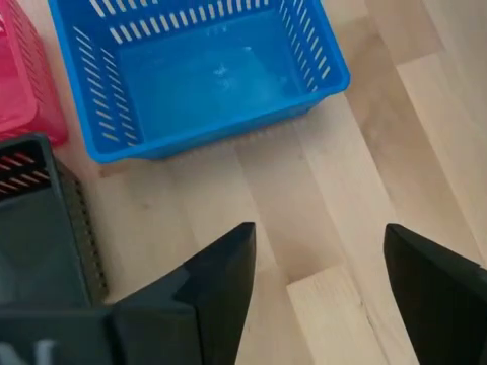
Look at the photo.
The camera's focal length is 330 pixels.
To aim the arm at the red basket seen at [11, 96], jog it 21.2 cm to the left and 3.2 cm up.
To aim the arm at the blue basket seen at [192, 70], jog it 8.4 cm to the left and 4.9 cm up.
The approach-axis offset between the TCP and the red basket seen at [11, 96] is 14.6 cm.
